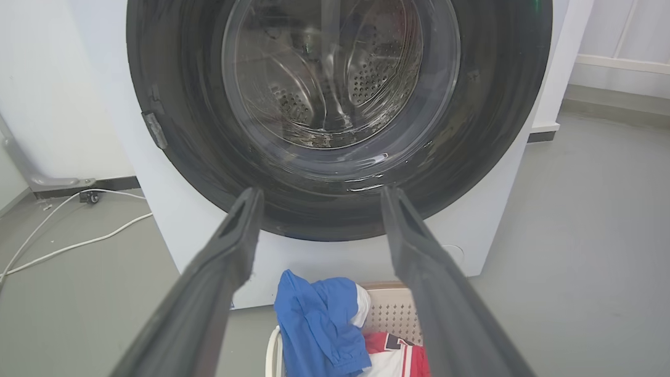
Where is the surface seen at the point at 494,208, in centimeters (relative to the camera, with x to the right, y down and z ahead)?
(29.5, 3.7, 56.6)

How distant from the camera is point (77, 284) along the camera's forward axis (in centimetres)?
74.1

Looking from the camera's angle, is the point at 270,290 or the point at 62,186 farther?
the point at 62,186

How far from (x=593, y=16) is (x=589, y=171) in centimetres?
103.1

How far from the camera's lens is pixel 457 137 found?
42.2 cm

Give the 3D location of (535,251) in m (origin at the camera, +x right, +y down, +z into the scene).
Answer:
(0.510, 0.160, 0.776)

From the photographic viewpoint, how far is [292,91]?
432mm

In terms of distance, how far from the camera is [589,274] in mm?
707

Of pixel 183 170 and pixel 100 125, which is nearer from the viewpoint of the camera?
pixel 183 170

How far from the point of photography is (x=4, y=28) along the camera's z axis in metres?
0.734

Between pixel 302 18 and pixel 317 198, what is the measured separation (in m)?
0.243

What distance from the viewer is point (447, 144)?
42.9 centimetres

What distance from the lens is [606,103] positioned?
1.449m

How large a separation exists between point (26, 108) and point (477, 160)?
4.122 ft

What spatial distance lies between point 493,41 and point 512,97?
3.04 inches

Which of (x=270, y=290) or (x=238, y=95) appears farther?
(x=270, y=290)

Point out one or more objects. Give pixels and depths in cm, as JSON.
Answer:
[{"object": "door", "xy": [342, 57], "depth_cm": 41.6}]

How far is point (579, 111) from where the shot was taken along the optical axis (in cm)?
147.7
